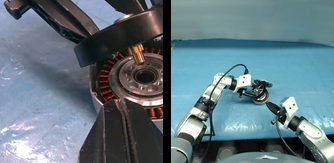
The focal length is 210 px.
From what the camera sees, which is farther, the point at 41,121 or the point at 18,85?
the point at 18,85

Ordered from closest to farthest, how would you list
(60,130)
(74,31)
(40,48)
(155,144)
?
(155,144), (74,31), (60,130), (40,48)

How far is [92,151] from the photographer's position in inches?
2.61

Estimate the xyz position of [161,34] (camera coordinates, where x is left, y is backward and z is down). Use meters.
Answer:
(-0.046, -0.119, -0.027)

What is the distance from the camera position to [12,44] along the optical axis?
0.867 ft

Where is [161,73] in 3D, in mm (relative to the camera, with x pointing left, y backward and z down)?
(-65, -168, -6)

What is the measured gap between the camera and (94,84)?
181mm

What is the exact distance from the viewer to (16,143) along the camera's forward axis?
179 millimetres

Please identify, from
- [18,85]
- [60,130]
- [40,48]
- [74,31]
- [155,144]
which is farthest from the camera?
[40,48]

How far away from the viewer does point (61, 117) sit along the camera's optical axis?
192 millimetres

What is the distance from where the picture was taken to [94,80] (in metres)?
0.183

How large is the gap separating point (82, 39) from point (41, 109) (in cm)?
7.9

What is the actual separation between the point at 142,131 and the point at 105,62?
0.128 metres

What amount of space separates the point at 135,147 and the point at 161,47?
0.146 m

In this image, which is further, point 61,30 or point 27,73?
point 27,73

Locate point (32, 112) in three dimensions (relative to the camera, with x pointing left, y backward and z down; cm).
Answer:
(4.5, -19.8, 2.9)

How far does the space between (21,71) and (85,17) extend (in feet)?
0.366

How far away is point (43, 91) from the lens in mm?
213

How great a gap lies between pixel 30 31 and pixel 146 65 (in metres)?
0.169

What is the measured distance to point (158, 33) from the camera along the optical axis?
11.8 cm

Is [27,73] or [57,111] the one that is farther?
[27,73]

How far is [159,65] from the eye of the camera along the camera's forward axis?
173mm

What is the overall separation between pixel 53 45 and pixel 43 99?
3.13 inches
